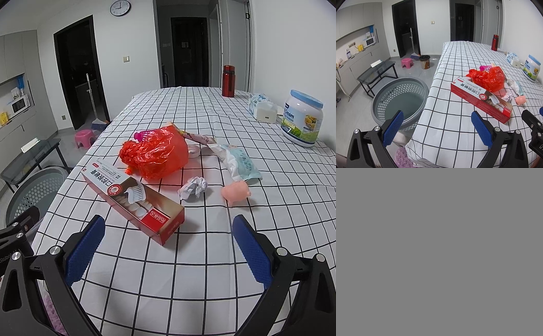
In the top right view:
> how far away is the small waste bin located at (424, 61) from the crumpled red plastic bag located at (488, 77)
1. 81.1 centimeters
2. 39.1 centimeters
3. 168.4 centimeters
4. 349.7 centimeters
3
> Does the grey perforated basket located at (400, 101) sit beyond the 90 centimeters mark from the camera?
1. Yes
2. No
2
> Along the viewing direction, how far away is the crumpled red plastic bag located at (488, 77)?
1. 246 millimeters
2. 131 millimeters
1
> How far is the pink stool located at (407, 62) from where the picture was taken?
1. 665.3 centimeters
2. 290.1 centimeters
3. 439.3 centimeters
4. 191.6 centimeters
4
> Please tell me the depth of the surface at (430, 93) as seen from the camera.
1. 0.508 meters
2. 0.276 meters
2
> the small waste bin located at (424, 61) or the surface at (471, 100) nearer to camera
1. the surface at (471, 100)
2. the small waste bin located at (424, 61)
1
